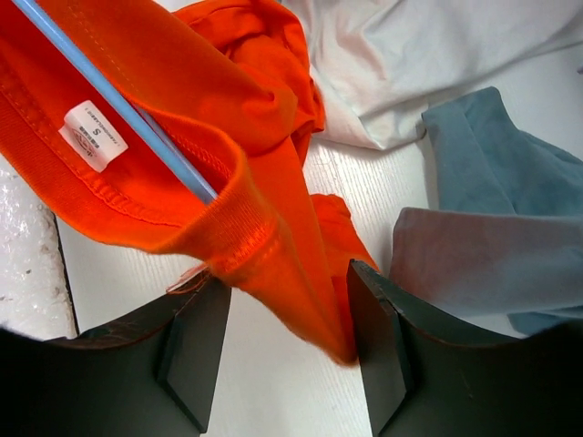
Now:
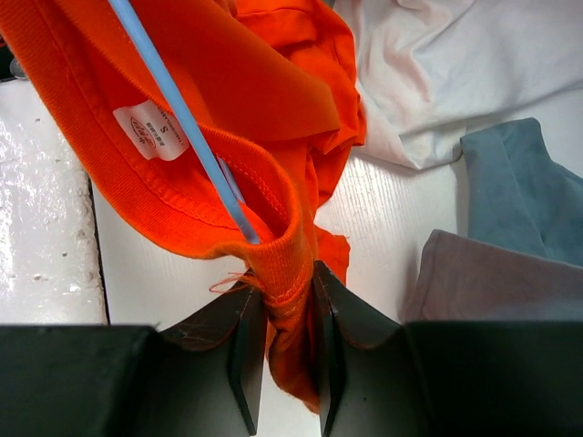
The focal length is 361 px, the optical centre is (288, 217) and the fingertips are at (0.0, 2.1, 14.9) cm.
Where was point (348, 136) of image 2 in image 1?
[304, 120]
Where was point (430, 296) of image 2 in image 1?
[403, 274]
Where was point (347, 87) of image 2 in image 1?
[299, 72]
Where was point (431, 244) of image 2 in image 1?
[401, 222]
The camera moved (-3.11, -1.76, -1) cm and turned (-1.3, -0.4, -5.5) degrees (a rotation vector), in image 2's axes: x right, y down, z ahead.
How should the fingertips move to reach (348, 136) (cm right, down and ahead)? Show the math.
Same point in image 1: (304, 120)
Lens distortion: small
Without the rotation = (304, 120) rotated by (1.3, 0.4, 5.5) degrees = (316, 113)
Parallax in x = 316 - 348 = -32 px
Pixels from centre = 316 - 288 = 28 px
Depth = (focal length * move right - pixels from centre * move ahead) / parallax = (361 * (-3.11) - 28 * (-1)) / (-32) = (-1122.71 - (-28)) / (-32) = -1094.71 / (-32) = 34.2 cm
Right of the camera = (x - centre x) * depth / focal length = (348 - 288) * 34.2 / 361 = 5.7 cm
Down from the camera = (y - centre y) * depth / focal length = (136 - 217) * 34.2 / 361 = -7.7 cm
Offset = (right, down, depth) - fingertips = (5.7, -7.7, 34.2) - (0.0, 2.1, 14.9) = (5.7, -9.8, 19.3) cm
Between the fingers? no
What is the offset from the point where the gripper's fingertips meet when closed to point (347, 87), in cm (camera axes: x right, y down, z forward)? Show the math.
Same point in image 1: (299, 72)
Lens distortion: small
Without the rotation = (299, 72) rotated by (1.3, 0.4, 5.5) degrees = (316, 64)
Parallax in x = 316 - 347 = -31 px
Pixels from centre = 316 - 288 = 28 px
Depth = (focal length * move right - pixels from centre * move ahead) / parallax = (361 * (-3.11) - 28 * (-1)) / (-31) = (-1122.71 - (-28)) / (-31) = -1094.71 / (-31) = 35.3 cm
Right of the camera = (x - centre x) * depth / focal length = (347 - 288) * 35.3 / 361 = 5.8 cm
Down from the camera = (y - centre y) * depth / focal length = (87 - 217) * 35.3 / 361 = -12.7 cm
Offset = (right, down, depth) - fingertips = (5.8, -12.7, 35.3) - (0.0, 2.1, 14.9) = (5.8, -14.8, 20.4) cm
Between the fingers? no
